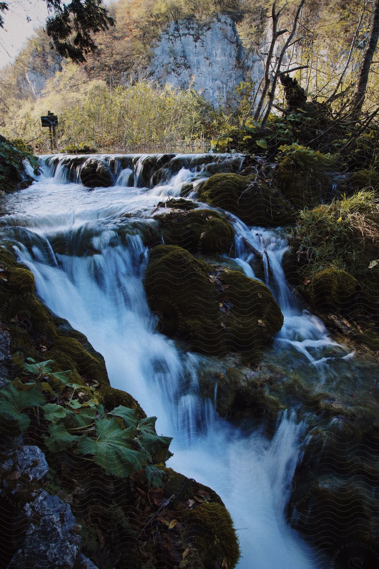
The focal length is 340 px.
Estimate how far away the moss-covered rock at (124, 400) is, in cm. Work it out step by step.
Endpoints: (94, 396), (142, 409)
Actual size ≈ 34.2 cm
Apparent size = sqrt((142 - 94)^2 + (409 - 396)^2) = 50 px
Depth = focal length * actual size / apparent size = 340 * 34.2 / 50 = 232.6 cm
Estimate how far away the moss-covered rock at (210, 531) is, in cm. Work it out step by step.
Endpoints: (204, 501), (224, 568)
Actual size ≈ 38.1 cm
Apparent size = sqrt((224 - 204)^2 + (568 - 501)^2) = 70 px
Depth = focal length * actual size / apparent size = 340 * 38.1 / 70 = 185.1 cm
